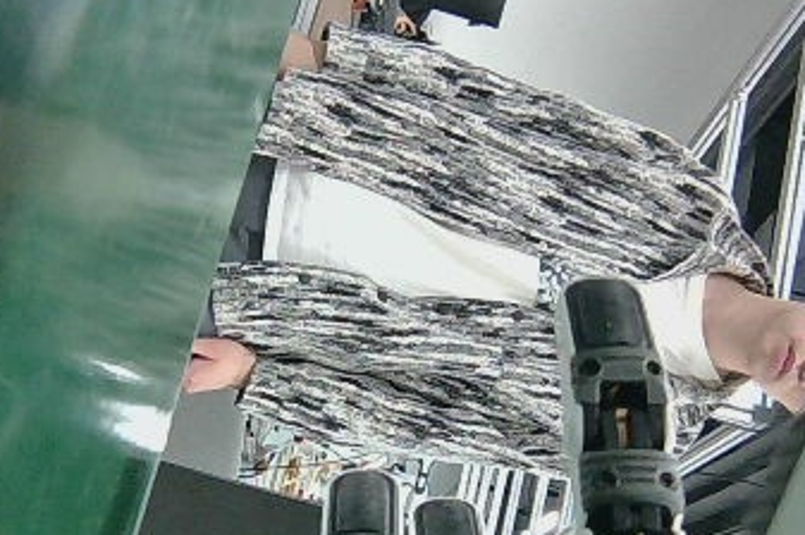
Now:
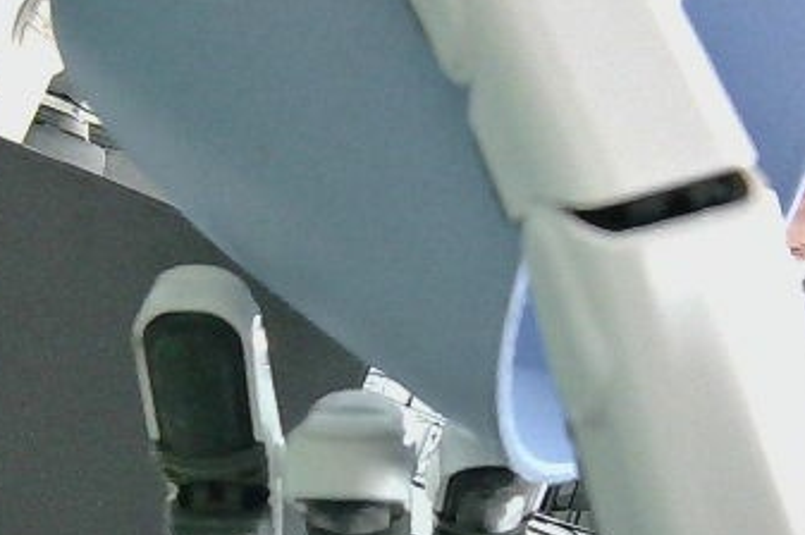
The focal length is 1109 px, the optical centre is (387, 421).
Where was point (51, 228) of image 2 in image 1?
[168, 532]
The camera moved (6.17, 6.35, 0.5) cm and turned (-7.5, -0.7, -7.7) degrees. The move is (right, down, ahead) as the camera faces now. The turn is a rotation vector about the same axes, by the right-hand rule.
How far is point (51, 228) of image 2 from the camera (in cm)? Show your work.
Same point in image 1: (168, 532)
Lens distortion: small
Corrected for the turn = (168, 532) rotated by (7.5, 0.7, 7.7) degrees = (180, 358)
Shift in y = 358 - 228 = 130 px
Pixels from centre = 358 - 421 = -63 px
Depth = (focal length × move down - pixels from centre × move ahead) / shift = (1109 × 6.35 - (-63) × 0.5) / 130 = (7042.15 - (-31.5)) / 130 = 7073.65 / 130 = 54.4 cm
